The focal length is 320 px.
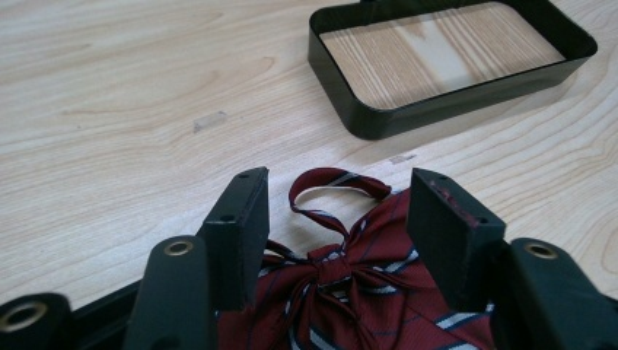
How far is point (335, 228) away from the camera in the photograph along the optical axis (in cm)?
14.8

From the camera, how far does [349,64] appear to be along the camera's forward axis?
0.225 m

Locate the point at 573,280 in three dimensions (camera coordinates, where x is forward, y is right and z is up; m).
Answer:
(0.058, 0.048, -0.019)

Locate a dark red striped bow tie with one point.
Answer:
(357, 282)

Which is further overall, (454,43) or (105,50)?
(454,43)

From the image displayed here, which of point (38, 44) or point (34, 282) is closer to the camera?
point (34, 282)

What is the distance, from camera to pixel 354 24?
0.792 ft

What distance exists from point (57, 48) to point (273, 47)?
0.493 ft

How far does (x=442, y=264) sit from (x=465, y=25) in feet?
0.819

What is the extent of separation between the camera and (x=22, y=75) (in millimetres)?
206

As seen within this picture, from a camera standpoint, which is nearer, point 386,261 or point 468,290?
point 468,290

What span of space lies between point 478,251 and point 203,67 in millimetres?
212

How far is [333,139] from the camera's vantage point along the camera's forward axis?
20.5 centimetres

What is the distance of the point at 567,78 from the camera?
0.832 feet

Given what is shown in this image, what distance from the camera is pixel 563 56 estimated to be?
0.825 ft

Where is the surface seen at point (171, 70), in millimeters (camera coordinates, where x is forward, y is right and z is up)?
(219, -96, 73)

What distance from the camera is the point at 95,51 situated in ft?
0.726

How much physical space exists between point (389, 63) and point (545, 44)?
0.464 ft
